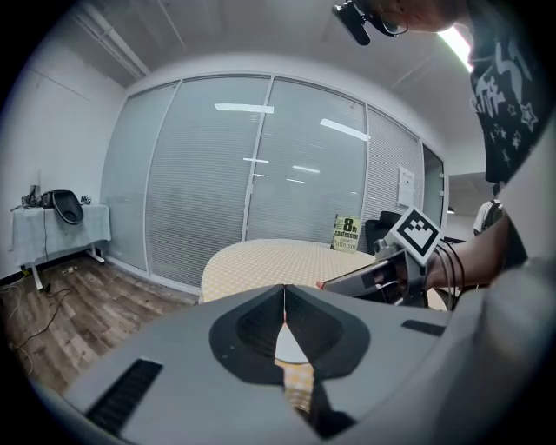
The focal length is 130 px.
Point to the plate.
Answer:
[291, 350]

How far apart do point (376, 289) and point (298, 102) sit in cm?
154.7

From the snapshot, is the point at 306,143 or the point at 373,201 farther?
the point at 373,201

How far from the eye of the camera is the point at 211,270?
38.5cm

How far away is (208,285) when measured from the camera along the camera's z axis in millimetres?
307

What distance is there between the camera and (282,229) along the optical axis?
113.9 centimetres

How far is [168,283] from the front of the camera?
1.074 meters

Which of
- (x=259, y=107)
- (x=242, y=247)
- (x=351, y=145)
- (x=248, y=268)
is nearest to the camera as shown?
(x=248, y=268)

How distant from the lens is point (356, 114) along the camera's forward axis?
108.8cm

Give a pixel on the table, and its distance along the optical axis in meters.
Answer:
[261,262], 0.528 meters

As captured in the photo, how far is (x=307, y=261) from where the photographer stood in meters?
0.604

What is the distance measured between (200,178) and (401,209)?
86.72 inches

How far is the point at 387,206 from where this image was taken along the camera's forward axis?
122.4 cm

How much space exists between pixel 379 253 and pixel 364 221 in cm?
121.5

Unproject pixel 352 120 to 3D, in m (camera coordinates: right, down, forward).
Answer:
(0.766, -1.084, 1.091)

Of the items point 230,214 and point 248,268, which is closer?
point 248,268

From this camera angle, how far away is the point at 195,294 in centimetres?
109.7

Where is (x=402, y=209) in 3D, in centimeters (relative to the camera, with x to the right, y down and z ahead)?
(148.8, -15.5, 125.6)

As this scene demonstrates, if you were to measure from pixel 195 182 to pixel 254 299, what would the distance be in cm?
125.9
